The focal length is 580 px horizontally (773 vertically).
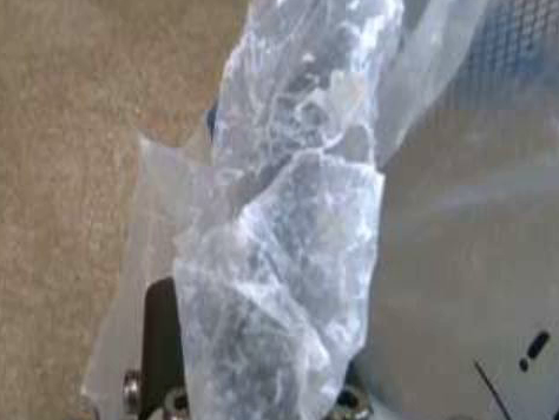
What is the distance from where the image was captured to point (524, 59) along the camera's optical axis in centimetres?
21.3

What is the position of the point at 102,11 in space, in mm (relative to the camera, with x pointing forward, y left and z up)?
(605, 189, 159)

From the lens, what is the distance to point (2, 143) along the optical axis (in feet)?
1.547

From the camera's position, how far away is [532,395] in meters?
0.246

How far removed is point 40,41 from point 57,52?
0.061ft

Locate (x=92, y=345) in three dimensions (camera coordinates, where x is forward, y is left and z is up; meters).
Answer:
(0.419, 0.141, -0.076)

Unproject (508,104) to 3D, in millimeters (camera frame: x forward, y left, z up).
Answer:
(221, -78, 27)

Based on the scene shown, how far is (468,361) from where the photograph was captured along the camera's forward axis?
0.254 m

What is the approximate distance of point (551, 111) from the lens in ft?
0.732

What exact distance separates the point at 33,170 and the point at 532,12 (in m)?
0.392

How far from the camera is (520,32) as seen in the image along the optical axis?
0.680 feet

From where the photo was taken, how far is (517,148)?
0.751 feet

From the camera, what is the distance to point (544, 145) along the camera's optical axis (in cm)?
22.9

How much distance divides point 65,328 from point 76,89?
0.199 metres

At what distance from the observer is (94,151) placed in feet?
1.663
